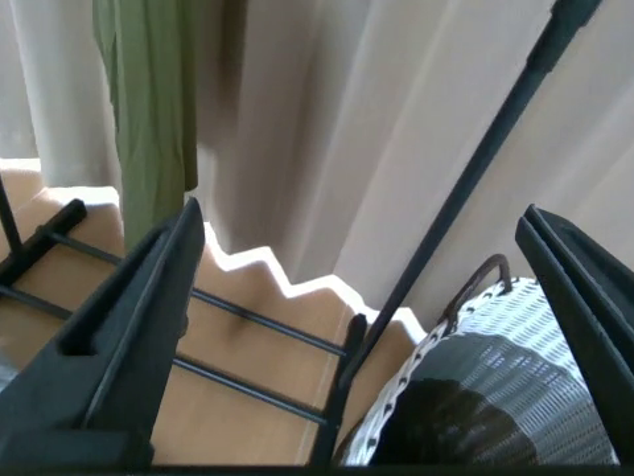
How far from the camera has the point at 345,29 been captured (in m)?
0.67

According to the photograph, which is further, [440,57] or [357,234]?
[357,234]

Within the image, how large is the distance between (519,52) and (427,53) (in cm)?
13.6

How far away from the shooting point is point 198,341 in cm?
85.4

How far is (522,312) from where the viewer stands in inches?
26.11

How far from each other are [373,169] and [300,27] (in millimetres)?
294

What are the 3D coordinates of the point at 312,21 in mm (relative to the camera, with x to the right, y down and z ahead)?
(-6, -337, 670)

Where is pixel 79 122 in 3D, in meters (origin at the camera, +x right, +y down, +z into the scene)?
(-0.467, -0.228, 0.863)

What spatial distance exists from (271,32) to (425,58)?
25.2 centimetres

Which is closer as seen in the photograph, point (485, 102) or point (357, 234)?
point (485, 102)

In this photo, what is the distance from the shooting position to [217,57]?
0.74m

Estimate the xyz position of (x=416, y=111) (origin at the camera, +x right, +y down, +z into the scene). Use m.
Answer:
(0.175, -0.219, 0.739)

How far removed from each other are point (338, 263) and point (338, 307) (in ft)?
0.34

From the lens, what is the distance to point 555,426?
2.343 feet

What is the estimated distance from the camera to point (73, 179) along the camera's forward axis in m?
0.99

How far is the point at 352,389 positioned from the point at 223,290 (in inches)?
13.48

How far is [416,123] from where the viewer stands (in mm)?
754

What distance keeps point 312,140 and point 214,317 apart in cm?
41.1

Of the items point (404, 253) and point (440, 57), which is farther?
point (404, 253)

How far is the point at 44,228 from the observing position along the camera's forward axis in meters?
0.92

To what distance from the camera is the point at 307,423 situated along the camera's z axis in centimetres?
81.7
